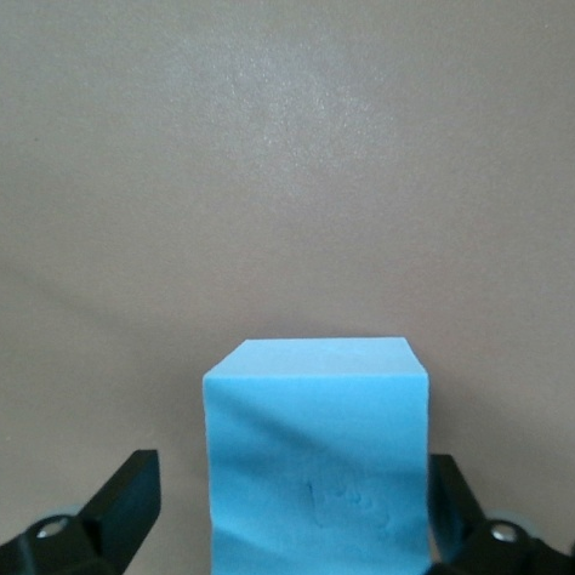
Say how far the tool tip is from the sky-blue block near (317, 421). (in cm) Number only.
5.0

